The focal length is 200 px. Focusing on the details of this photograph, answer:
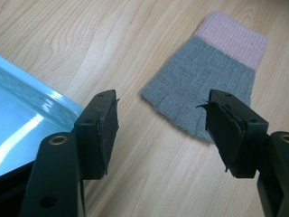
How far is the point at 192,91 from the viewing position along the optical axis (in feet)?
0.697

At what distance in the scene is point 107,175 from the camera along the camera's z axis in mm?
177

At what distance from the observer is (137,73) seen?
213mm

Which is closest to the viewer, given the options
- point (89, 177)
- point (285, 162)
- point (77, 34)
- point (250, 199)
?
point (285, 162)

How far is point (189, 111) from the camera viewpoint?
202 mm

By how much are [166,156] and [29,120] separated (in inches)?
5.21

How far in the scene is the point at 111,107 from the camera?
0.095 meters

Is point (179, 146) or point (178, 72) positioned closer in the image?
point (179, 146)

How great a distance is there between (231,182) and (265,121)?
140mm

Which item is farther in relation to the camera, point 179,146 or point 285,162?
point 179,146

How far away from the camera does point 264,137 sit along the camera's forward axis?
0.248 ft

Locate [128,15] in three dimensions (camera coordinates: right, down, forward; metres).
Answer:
(-0.019, -0.113, 0.237)

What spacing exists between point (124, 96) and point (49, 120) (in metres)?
0.074

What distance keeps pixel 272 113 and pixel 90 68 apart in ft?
0.698

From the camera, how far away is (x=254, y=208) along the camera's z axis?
18.6 centimetres

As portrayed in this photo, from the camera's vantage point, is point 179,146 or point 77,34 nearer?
point 179,146

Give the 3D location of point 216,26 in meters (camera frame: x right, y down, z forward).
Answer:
(0.091, -0.103, 0.244)

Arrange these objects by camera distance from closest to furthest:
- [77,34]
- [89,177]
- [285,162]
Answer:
[285,162], [89,177], [77,34]

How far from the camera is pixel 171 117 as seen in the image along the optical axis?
198 mm

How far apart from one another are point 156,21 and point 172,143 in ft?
0.490

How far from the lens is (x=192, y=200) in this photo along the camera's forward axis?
0.592ft

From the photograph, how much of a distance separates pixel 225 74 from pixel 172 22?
0.301 ft

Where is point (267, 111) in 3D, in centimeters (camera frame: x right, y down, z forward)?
(14.2, 0.4, 22.3)
